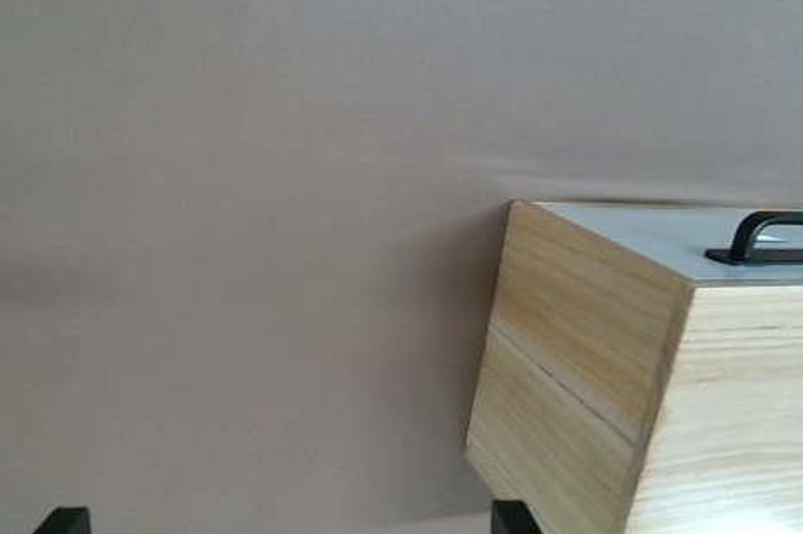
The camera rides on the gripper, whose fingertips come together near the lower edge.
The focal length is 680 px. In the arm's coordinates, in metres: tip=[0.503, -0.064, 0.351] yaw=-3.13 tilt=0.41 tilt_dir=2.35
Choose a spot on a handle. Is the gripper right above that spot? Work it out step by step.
Handle: pixel (741, 253)
Spot straight below the gripper: (177, 174)
Error right in the picture ~ 0.347 m
Error up in the picture ~ -0.047 m
Picture right, in the arm's axes = (cos(yaw), sin(yaw)) = (cos(-3.13), sin(-3.13)) = (-1.000, -0.012)
Picture up, in the arm's axes = (-sin(yaw), cos(yaw)) = (0.012, -1.000)
Move = error right * picture right + error up * picture up = 0.347 * (-1.000, -0.012) + (-0.047) * (0.012, -1.000) = (-0.348, 0.043) m
New position = tip + move = (0.503, -0.064) + (-0.348, 0.043) = (0.155, -0.021) m
Length of the move = sqrt((-0.348)**2 + 0.043**2) = 0.351 m
Lined up (within 0.02 m)? 0.351 >= 0.02, so no
